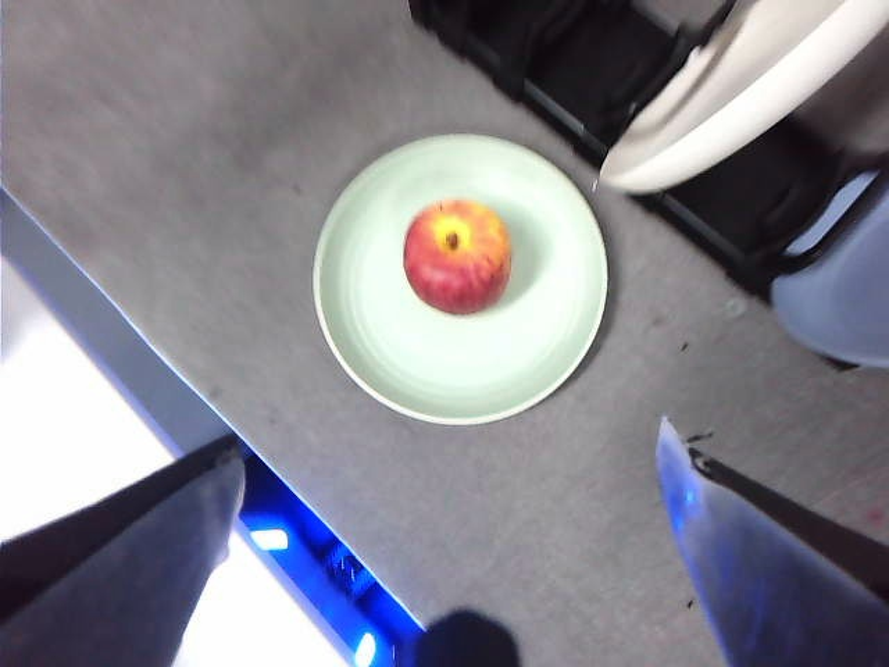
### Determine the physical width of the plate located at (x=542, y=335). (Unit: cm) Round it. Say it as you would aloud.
twenty centimetres

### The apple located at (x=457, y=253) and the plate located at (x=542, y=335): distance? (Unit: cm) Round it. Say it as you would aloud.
nine centimetres

